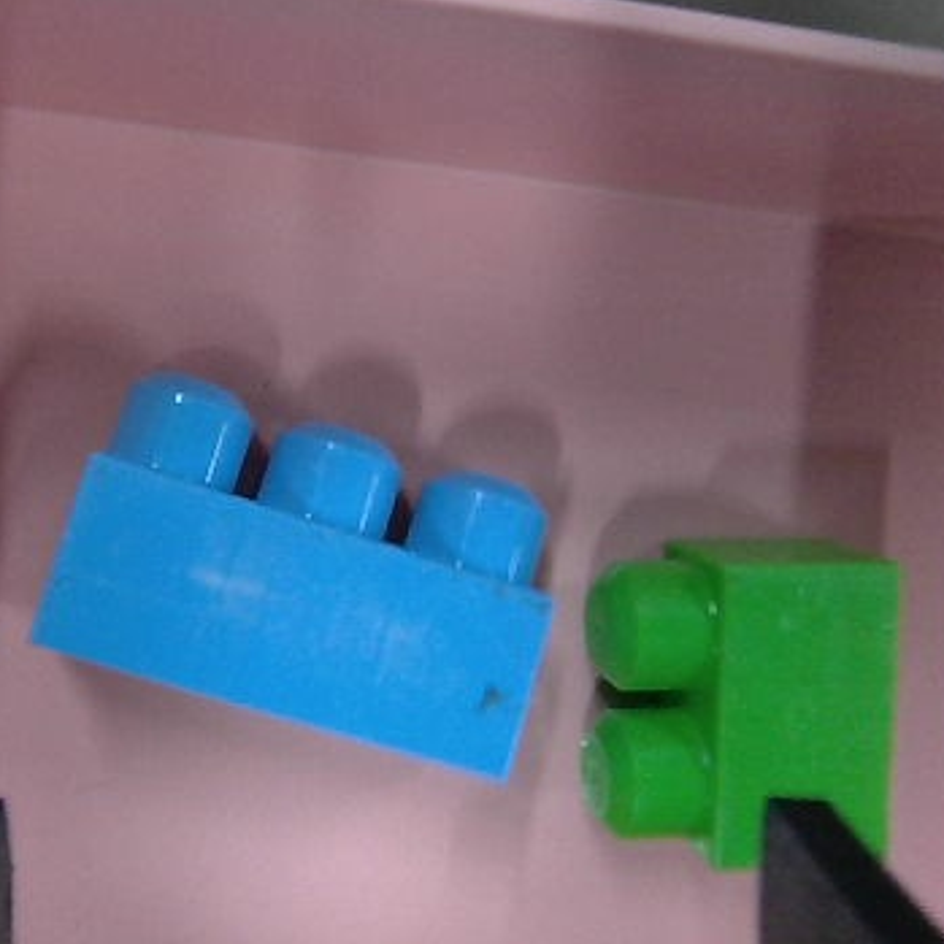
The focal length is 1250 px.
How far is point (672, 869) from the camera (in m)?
0.285
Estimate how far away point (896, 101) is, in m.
0.186
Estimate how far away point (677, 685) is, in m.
0.258
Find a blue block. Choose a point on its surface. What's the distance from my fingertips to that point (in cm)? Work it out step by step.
Where the fingertips would meet: pixel (396, 817), depth ≈ 16.0 cm
Blue block: pixel (271, 604), depth ≈ 23.9 cm
Ahead = object depth - fingertip depth = 23.9 - 16.0 = 7.9 cm
Right of the fingertips ≈ -1.8 cm
Down from the fingertips ≈ -1.2 cm
Distance = sqrt(ahead^2 + right^2 + down^2) = sqrt(7.9^2 + (-1.8)^2 + (-1.2)^2) = 8.2 cm
